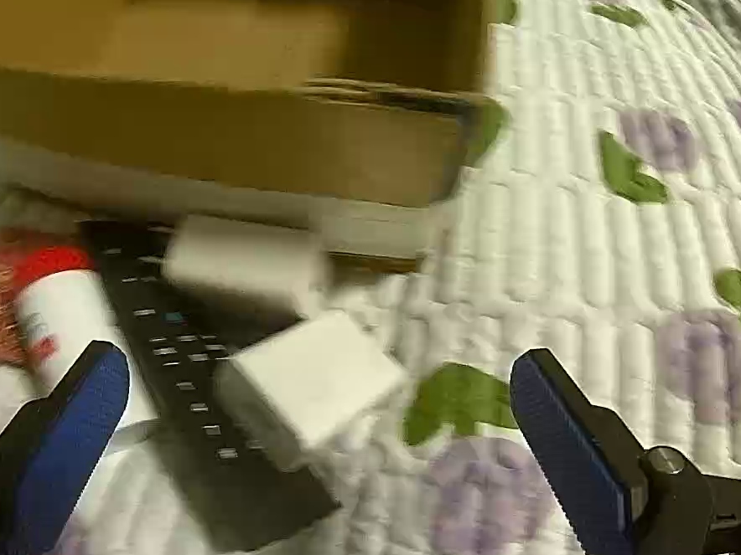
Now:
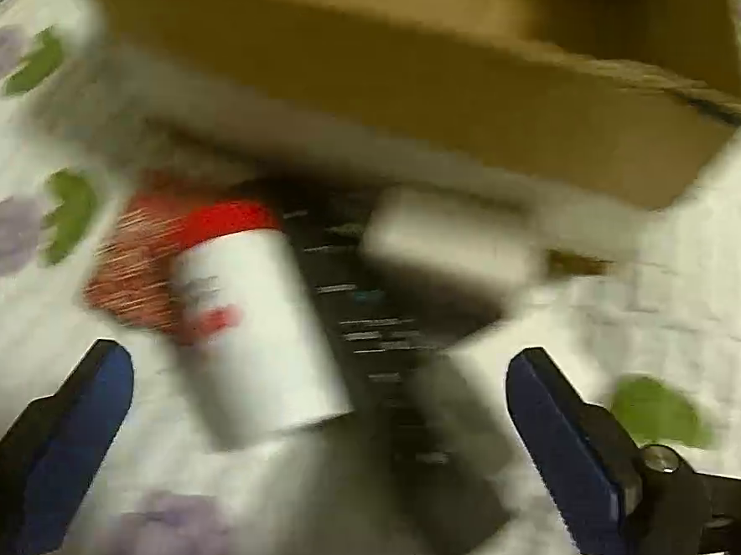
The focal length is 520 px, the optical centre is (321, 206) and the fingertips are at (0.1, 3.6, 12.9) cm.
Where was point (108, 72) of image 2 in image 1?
out of view
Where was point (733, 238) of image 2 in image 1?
[551, 217]
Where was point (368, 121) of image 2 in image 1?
[159, 168]
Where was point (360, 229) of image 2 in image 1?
[159, 259]
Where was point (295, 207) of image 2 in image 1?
[108, 246]
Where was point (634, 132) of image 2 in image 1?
[382, 143]
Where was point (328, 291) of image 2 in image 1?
[141, 315]
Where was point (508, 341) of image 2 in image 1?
[292, 343]
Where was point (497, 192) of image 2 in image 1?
[282, 209]
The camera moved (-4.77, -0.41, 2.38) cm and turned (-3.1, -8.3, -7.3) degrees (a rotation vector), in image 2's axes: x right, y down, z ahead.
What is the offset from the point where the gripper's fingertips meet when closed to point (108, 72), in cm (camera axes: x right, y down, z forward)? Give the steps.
Same point in image 1: out of view, so can't triangulate
Depth by eye ≈ 25.3 cm
Right of the camera ≈ -11.3 cm
Down from the camera ≈ -7.1 cm
Offset = (right, down, depth) − fingertips = (-11.3, -7.1, 25.3) − (0.1, 3.6, 12.9) = (-11.4, -10.7, 12.4) cm
Between the fingers? no
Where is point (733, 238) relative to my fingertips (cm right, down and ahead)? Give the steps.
Same point in image 1: (551, 217)
Lens distortion: too large to triangulate
Depth by eye ≈ 16.8 cm
Right of the camera ≈ 17.5 cm
Down from the camera ≈ 1.4 cm
Offset = (right, down, depth) − fingertips = (17.5, 1.4, 16.8) − (0.1, 3.6, 12.9) = (17.4, -2.2, 3.9) cm
Between the fingers? no
